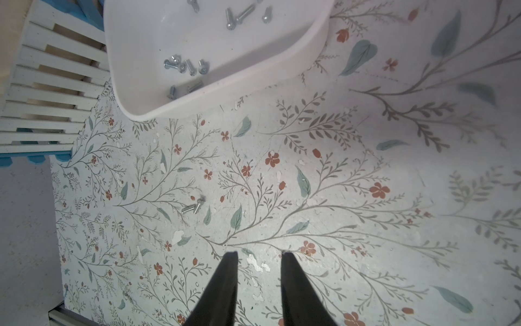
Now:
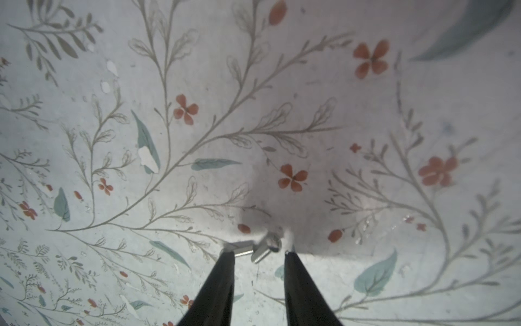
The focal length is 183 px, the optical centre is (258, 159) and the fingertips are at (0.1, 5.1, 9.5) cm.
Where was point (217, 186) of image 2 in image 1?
[184, 178]
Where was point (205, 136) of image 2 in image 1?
[182, 158]
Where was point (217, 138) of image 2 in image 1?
[186, 159]
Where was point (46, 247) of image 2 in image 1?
[109, 216]
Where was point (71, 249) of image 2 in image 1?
[121, 217]
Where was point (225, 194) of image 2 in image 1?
[187, 182]
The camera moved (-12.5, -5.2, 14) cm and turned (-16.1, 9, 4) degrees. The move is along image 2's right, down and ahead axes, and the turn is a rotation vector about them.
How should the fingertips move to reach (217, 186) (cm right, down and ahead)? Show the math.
Match in image 1: (184, 178)
Lens distortion: small
Corrected for the turn = (184, 178) rotated by (16.1, -9, -4) degrees = (147, 132)
Disparity in x = 147 - 217 = -70 px
Pixels from centre = 147 - 258 = -111 px
Depth = (focal length * move right - pixels from centre * move ahead) / disparity = (183 * (-12.5) - (-111) * 14) / (-70) = (-2287.5 - (-1554)) / (-70) = -733.5 / (-70) = 10.5 cm
Right of the camera = (x - centre x) * depth / focal length = (217 - 258) * 10.5 / 183 = -2.4 cm
Down from the camera = (y - centre y) * depth / focal length = (186 - 159) * 10.5 / 183 = 1.5 cm
From the fingertips = (right, down, depth) - fingertips = (-2.4, 1.5, 10.5) - (0.1, 5.1, 9.5) = (-2.5, -3.6, 1.0) cm
Is that point where the fingertips would close? no
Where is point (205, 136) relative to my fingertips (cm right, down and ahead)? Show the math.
Match in image 1: (182, 158)
Lens distortion: small
Corrected for the turn = (182, 158) rotated by (16.1, -9, -4) degrees = (140, 110)
Disparity in x = 140 - 205 = -65 px
Pixels from centre = 140 - 258 = -118 px
Depth = (focal length * move right - pixels from centre * move ahead) / disparity = (183 * (-12.5) - (-118) * 14) / (-65) = (-2287.5 - (-1652)) / (-65) = -635.5 / (-65) = 9.8 cm
Right of the camera = (x - centre x) * depth / focal length = (205 - 258) * 9.8 / 183 = -2.8 cm
Down from the camera = (y - centre y) * depth / focal length = (136 - 159) * 9.8 / 183 = -1.2 cm
From the fingertips = (right, down, depth) - fingertips = (-2.8, -1.2, 9.8) - (0.1, 5.1, 9.5) = (-2.9, -6.3, 0.3) cm
Is that point where the fingertips would close? no
